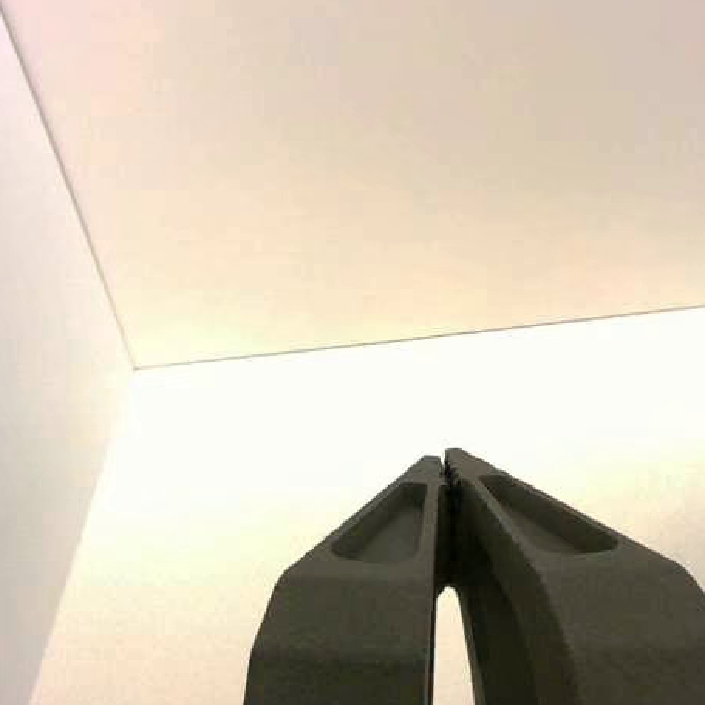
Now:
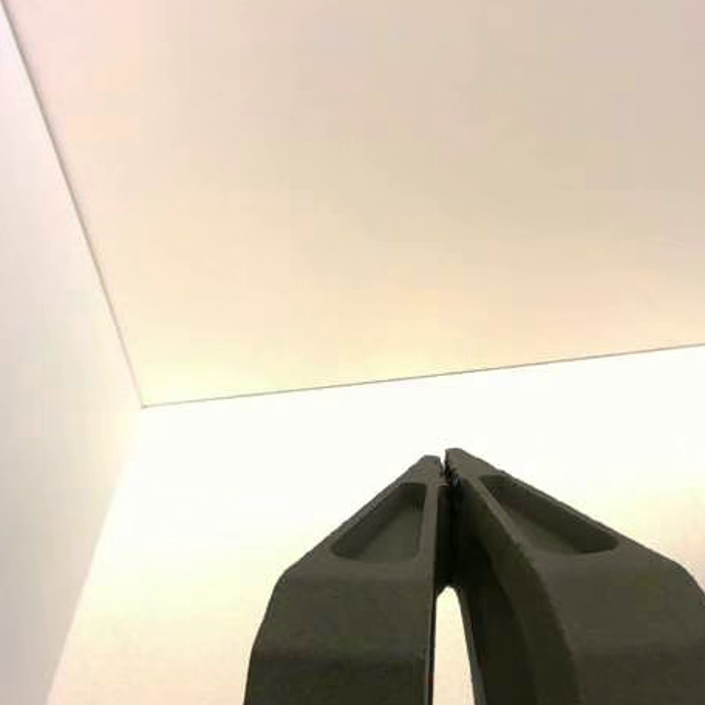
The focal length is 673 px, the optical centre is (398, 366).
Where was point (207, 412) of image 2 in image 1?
[202, 374]
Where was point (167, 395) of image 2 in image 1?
[160, 356]
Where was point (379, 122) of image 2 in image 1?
[377, 71]
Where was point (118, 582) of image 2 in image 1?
[112, 546]
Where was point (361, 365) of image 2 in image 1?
[358, 326]
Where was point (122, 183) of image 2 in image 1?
[108, 135]
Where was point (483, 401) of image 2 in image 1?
[483, 363]
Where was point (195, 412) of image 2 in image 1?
[189, 374]
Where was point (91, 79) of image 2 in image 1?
[72, 23]
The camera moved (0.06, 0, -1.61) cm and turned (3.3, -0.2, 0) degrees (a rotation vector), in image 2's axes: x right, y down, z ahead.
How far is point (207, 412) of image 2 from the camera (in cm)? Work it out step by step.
Same point in image 1: (202, 374)
Lens distortion: small
Without the rotation = (202, 374) rotated by (-3.3, 0.2, 0) degrees = (204, 413)
Shift in x = 204 - 207 = -3 px, too small to triangulate
Depth ≈ 74.9 cm
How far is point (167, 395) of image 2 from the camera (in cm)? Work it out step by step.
Same point in image 1: (160, 356)
Lens distortion: small
Without the rotation = (160, 356) rotated by (-3.3, 0.2, 0) degrees = (162, 395)
Shift in x = 162 - 167 = -5 px, too small to triangulate
Depth ≈ 76.4 cm
